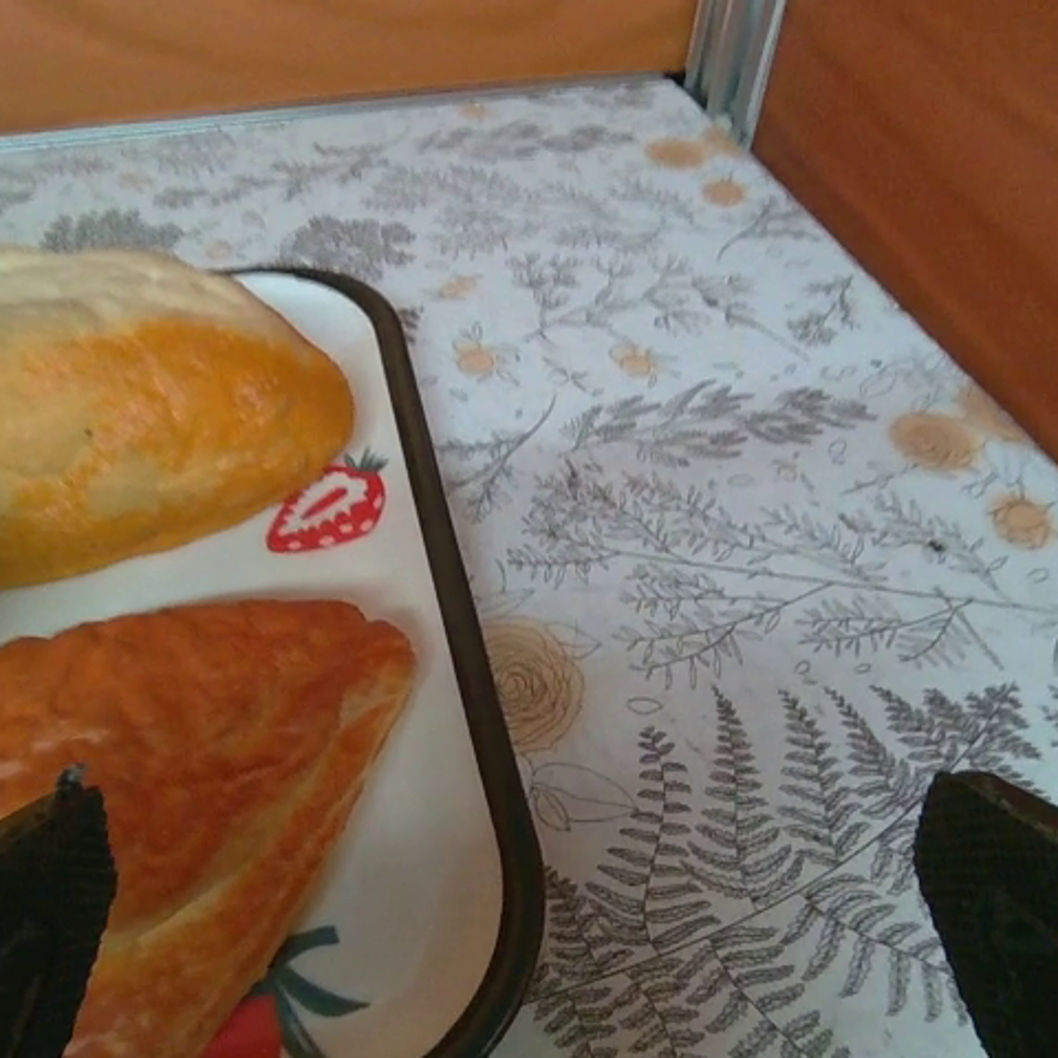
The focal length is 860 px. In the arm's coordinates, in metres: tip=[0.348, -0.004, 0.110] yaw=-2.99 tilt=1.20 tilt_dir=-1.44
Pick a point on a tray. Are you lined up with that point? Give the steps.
Tray: at (411, 953)
Spot straight below the gripper: (491, 1012)
Error right in the image ~ -0.016 m
Error up in the image ~ 0.014 m
Image right, in the arm's axes = (cos(yaw), sin(yaw)) = (cos(-2.99), sin(-2.99)) = (-0.989, -0.151)
Image up, in the arm's axes = (-sin(yaw), cos(yaw)) = (0.151, -0.989)
Move = error right * image right + error up * image up = -0.016 * (-0.989, -0.151) + 0.014 * (0.151, -0.989) = (0.018, -0.011) m
Target = tip + move = (0.348, -0.004) + (0.018, -0.011) = (0.366, -0.015) m
Distance to move = sqrt(0.018**2 + (-0.011)**2) = 0.021 m
Lined up (within 0.02 m)? 0.021 >= 0.02, so no
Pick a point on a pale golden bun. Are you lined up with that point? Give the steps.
Pale golden bun: at (51, 417)
Spot straight below the gripper: (491, 1012)
Error right in the image ~ -0.107 m
Error up in the image ~ 0.118 m
Image right, in the arm's axes = (cos(yaw), sin(yaw)) = (cos(-2.99), sin(-2.99)) = (-0.989, -0.151)
Image up, in the arm's axes = (-sin(yaw), cos(yaw)) = (0.151, -0.989)
Move = error right * image right + error up * image up = -0.107 * (-0.989, -0.151) + 0.118 * (0.151, -0.989) = (0.124, -0.101) m
Target = tip + move = (0.348, -0.004) + (0.124, -0.101) = (0.472, -0.105) m
Distance to move = sqrt(0.124**2 + (-0.101)**2) = 0.160 m
Lined up (within 0.02 m)? 0.160 >= 0.02, so no
